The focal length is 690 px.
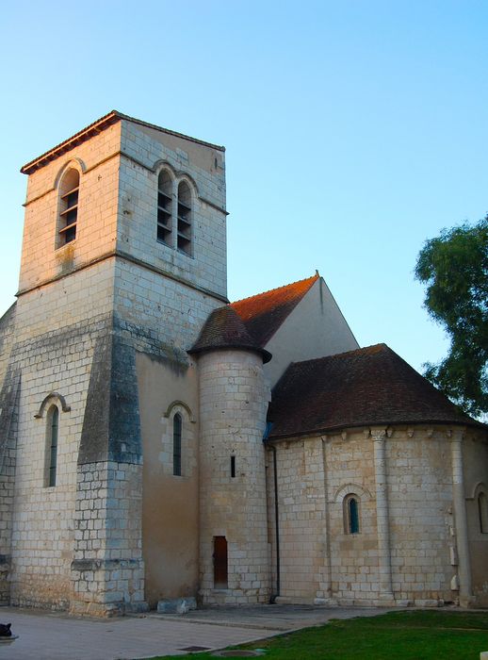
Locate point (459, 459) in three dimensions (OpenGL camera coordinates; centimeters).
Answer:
(553, -333, -1770)

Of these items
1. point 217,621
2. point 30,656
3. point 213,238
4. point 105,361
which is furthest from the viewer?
point 213,238

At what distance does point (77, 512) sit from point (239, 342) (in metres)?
6.65

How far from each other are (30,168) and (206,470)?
11.9 metres

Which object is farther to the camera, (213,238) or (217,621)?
(213,238)

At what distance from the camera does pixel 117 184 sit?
19.9 meters

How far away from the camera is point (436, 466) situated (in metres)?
17.7

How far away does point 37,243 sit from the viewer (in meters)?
22.2

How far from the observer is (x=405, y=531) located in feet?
56.3

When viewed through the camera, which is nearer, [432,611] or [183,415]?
[432,611]

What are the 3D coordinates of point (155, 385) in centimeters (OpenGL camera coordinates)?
(-241, -151, -1888)

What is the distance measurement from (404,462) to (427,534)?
71.4 inches

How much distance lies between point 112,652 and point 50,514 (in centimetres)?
764

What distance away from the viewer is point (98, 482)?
54.0ft

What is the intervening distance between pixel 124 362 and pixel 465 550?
9794 mm

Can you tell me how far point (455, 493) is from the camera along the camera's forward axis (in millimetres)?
17516

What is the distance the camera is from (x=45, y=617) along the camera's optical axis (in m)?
16.0

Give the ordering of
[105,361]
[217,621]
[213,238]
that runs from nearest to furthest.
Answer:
[217,621] < [105,361] < [213,238]

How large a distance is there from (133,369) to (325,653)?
390 inches

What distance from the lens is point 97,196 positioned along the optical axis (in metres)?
20.5

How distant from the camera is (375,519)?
17.4 meters

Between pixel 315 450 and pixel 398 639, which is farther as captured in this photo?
pixel 315 450

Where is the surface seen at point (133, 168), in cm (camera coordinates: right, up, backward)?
(-330, 481, -2052)
